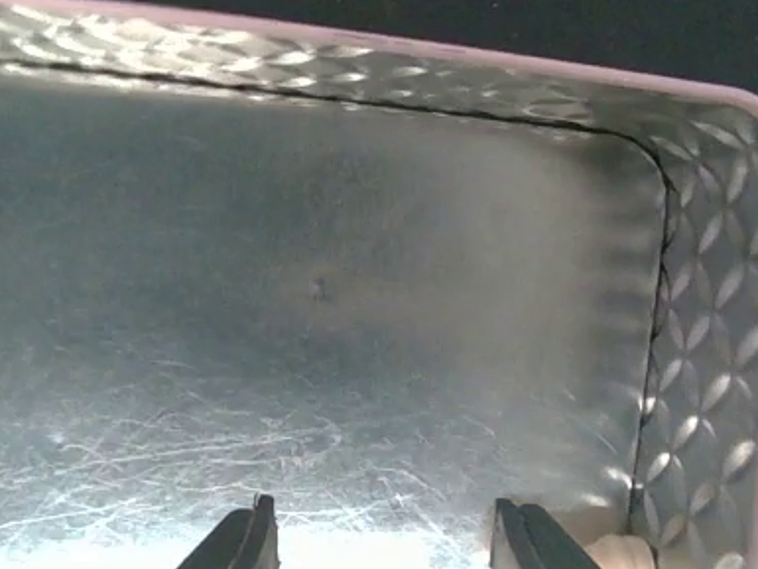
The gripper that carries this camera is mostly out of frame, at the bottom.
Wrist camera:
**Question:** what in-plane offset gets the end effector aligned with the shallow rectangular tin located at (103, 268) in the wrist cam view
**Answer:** Approximately 5.4 centimeters to the left and 0.9 centimeters up.

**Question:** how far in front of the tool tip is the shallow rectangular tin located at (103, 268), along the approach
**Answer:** Still 6.1 centimeters.

